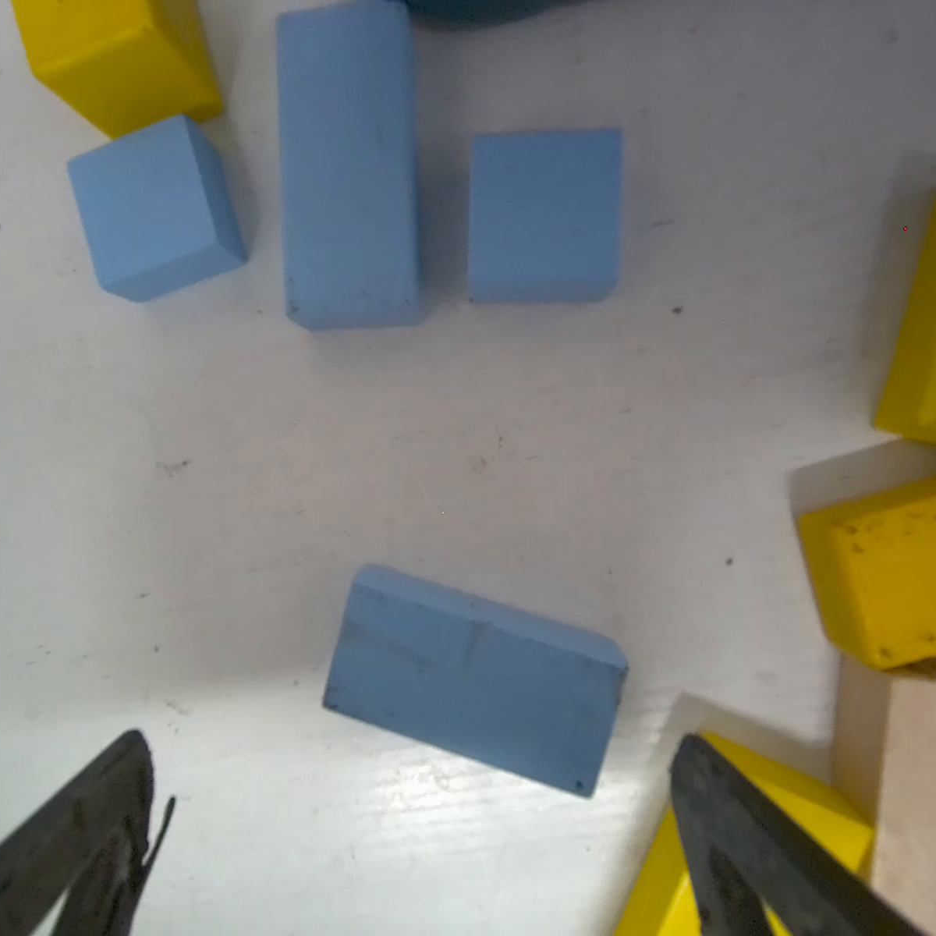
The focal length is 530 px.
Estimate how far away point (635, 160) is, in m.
0.12
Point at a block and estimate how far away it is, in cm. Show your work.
Position in the image: (456, 671)
Edges: (339, 637), (613, 722)
Size in pixels = sqrt((613 - 339)**2 + (722 - 637)**2) = 287 px
Actual size ~ 6.0 cm
Depth = focal length * actual size / size in pixels = 530 * 6.0 / 287 = 11.1 cm
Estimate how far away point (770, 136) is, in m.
0.12
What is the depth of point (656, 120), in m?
0.12
